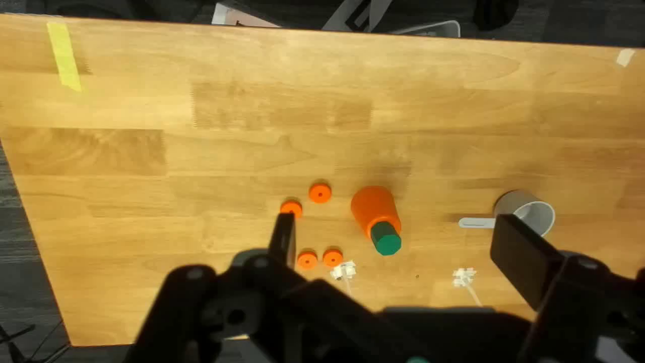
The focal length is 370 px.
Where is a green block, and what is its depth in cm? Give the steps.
Pixel: (387, 241)
Endpoints: (374, 226), (395, 252)
Size in the image = sqrt((395 - 374)^2 + (252 - 226)^2) = 33 px
Physical size: about 5.0 cm
Distance from the camera = focal length * physical size / size in the image = 370 * 5.0 / 33 = 56.1 cm
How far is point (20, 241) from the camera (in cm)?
142.9
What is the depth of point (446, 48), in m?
0.548
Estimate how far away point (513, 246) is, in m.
0.143
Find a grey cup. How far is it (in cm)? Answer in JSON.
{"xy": [536, 217], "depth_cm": 66.9}
